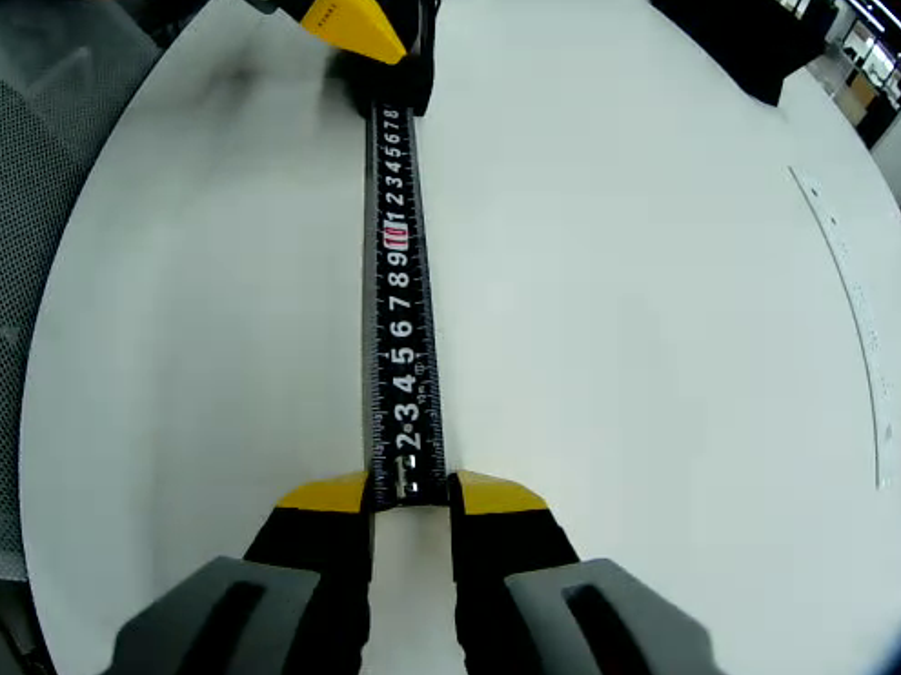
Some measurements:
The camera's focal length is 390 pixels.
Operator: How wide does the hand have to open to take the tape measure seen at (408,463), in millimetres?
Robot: 23
